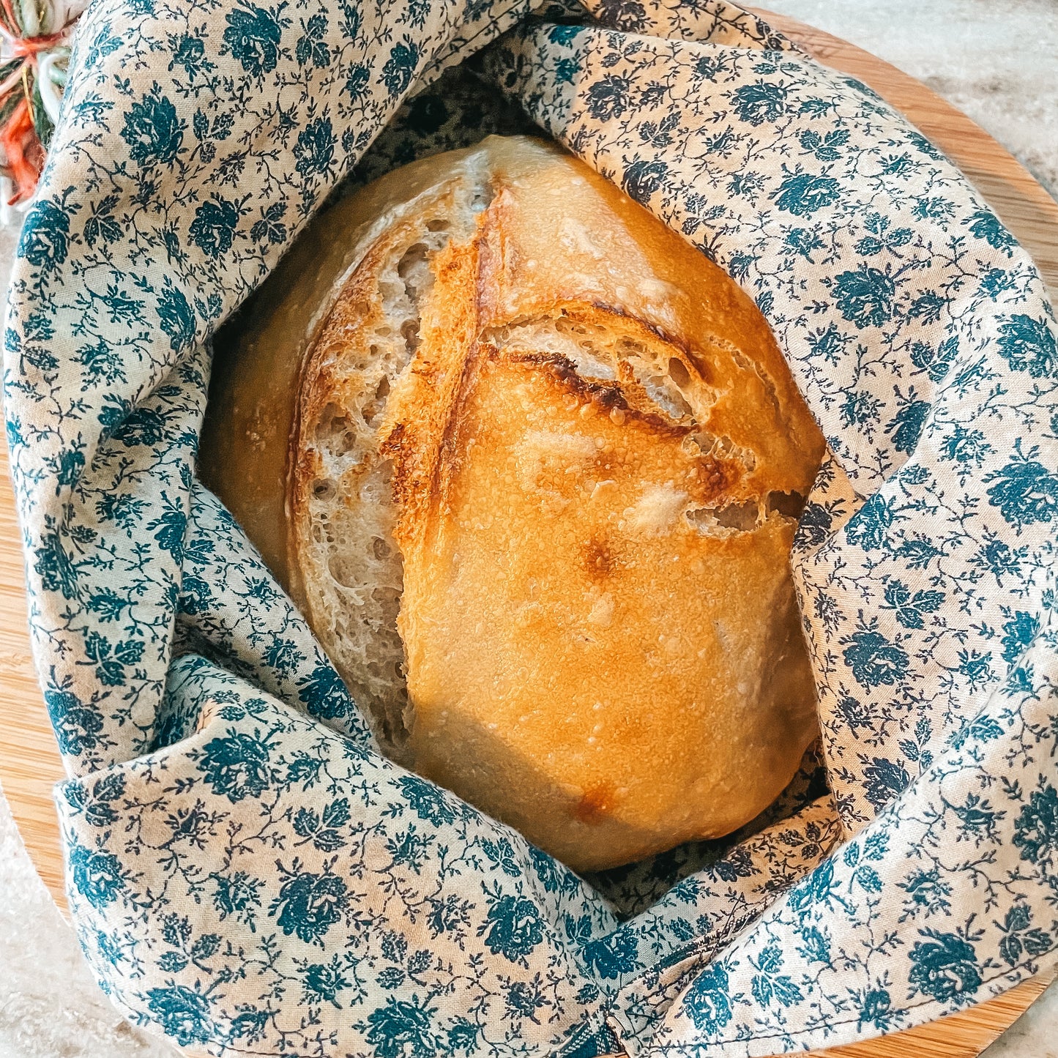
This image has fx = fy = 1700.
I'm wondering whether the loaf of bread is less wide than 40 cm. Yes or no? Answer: yes
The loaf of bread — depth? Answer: 49.7 cm
